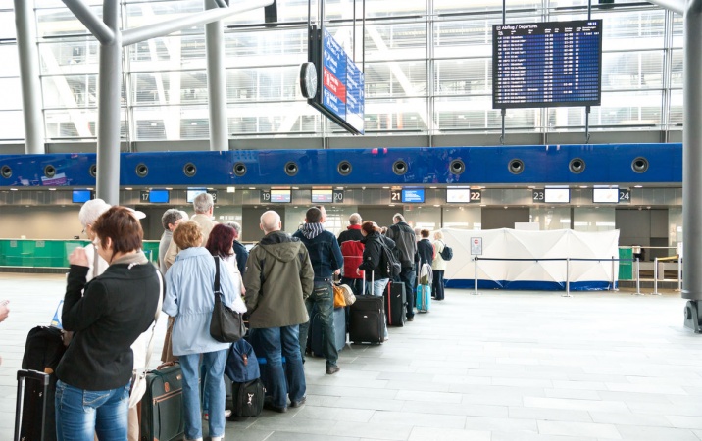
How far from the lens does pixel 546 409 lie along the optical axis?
5.84 metres

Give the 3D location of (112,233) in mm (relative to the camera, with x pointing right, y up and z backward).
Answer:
(-1165, -65, -3164)

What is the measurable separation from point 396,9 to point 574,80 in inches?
482

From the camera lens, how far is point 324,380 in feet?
22.8

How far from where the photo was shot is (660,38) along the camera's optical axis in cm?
2162

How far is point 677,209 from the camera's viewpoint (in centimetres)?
2208

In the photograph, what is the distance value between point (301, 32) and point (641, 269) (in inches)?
558

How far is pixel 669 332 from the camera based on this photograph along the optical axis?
415 inches

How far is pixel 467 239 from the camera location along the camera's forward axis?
18484mm

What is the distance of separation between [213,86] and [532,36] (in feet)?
38.8

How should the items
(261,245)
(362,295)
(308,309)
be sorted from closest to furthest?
(261,245), (308,309), (362,295)

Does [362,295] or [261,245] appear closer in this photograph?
[261,245]

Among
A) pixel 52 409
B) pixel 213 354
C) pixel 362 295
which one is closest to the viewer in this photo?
pixel 52 409

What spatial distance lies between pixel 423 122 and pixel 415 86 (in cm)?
128

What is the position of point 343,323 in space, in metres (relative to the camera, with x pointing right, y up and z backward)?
(-0.10, -1.37, -8.61)

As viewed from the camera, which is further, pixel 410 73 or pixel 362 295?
pixel 410 73

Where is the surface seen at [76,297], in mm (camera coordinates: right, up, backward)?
(-1294, -363, -3061)

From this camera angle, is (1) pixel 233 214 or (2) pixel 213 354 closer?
(2) pixel 213 354

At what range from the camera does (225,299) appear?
15.2 ft

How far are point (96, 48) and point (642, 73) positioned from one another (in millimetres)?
20086

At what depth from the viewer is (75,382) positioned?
9.96ft

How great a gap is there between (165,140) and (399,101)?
9089 mm

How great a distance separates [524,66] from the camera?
12391 mm
